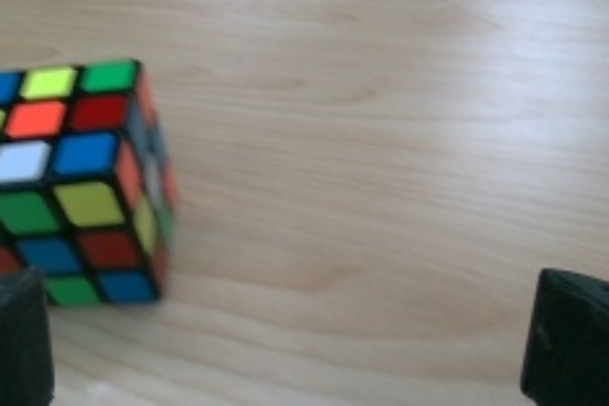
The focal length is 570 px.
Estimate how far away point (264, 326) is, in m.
0.179
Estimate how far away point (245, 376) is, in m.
0.169
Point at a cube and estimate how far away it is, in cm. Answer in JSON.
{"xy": [48, 191], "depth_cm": 14.9}
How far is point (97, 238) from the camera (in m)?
0.163
